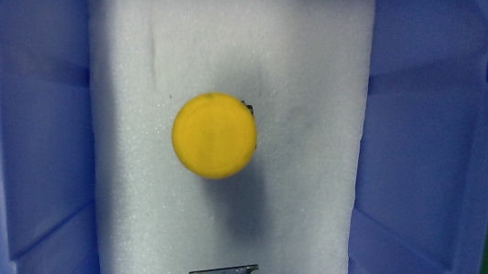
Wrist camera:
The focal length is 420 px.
For a two-finger grasp, how wide is the yellow button? Answer in centimeters. Round it.
Answer:
approximately 4 cm
Can you tell how far the yellow button is from the camera? Answer in centimeters. Round it.
Answer:
approximately 19 cm
